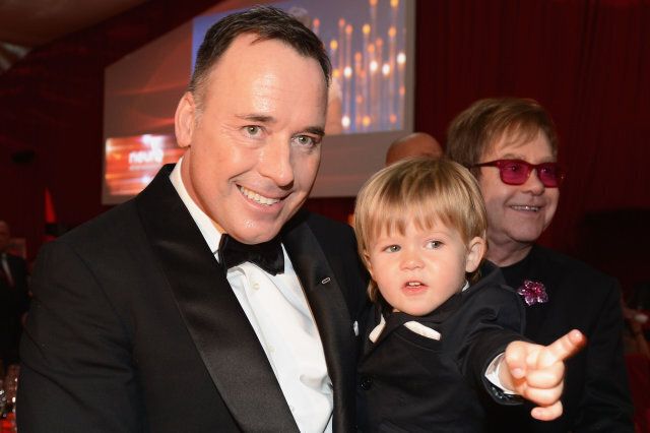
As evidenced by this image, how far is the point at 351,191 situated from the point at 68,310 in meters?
6.73

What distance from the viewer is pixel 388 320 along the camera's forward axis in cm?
202

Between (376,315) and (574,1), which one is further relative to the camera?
(574,1)

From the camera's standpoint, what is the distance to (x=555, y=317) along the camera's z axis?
2.45m

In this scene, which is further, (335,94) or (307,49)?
(335,94)

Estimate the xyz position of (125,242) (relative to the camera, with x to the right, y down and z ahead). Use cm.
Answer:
(-51, 7, 179)

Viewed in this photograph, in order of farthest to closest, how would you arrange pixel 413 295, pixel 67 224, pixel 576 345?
pixel 67 224
pixel 413 295
pixel 576 345

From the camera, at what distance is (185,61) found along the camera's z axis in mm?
10195

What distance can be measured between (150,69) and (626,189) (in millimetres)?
7213

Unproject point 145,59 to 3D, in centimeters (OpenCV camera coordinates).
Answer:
(-277, -242, 1082)

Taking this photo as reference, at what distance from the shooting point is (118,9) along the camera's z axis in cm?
1126

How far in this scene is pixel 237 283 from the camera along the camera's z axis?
6.58 ft

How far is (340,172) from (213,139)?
6.53m

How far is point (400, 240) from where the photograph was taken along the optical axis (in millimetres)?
2025

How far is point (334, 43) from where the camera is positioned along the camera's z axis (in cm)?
830

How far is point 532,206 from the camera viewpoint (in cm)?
263

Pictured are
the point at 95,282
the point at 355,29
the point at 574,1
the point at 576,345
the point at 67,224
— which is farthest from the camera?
the point at 67,224

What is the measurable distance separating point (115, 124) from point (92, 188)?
139cm

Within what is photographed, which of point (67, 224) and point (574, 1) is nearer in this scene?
point (574, 1)

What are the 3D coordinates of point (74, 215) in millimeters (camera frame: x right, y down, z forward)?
(-4403, -9, 12336)

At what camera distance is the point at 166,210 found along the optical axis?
190cm

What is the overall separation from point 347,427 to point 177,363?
0.51 metres

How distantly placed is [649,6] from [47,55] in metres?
10.5
